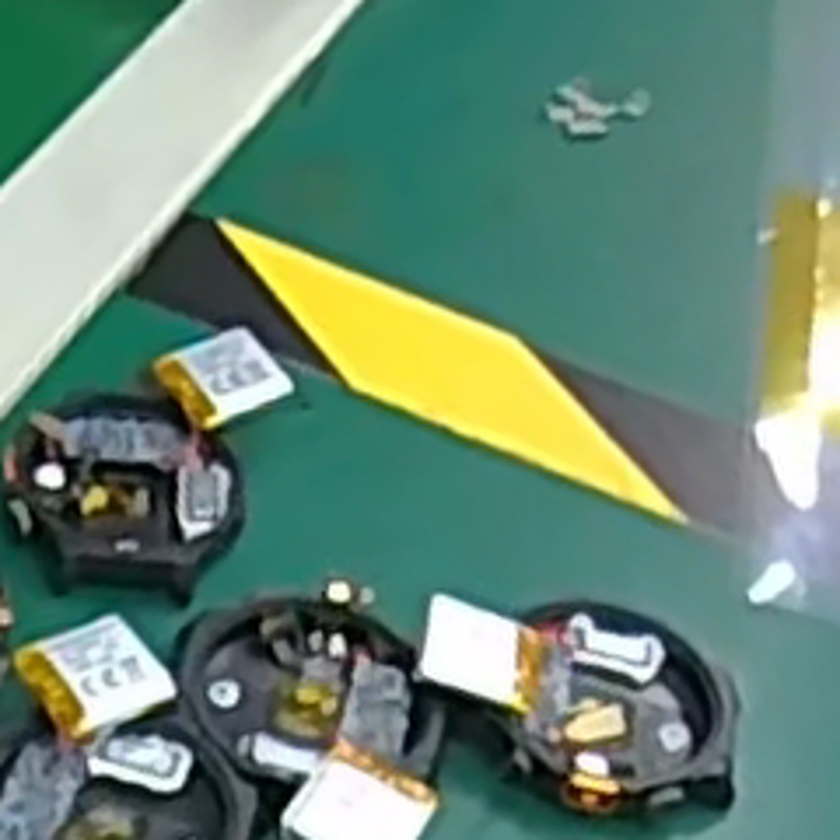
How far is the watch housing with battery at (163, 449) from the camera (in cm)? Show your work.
Opposite edges: (10, 533), (286, 370)
Actual size ≈ 6.6 cm
Size in the image = √((286 - 10)² + (533 - 370)²) = 321 px
Focal length ≈ 2290 px
Depth = focal length · actual size / size in the image = 2290 · 6.6 / 321 = 47.1 cm
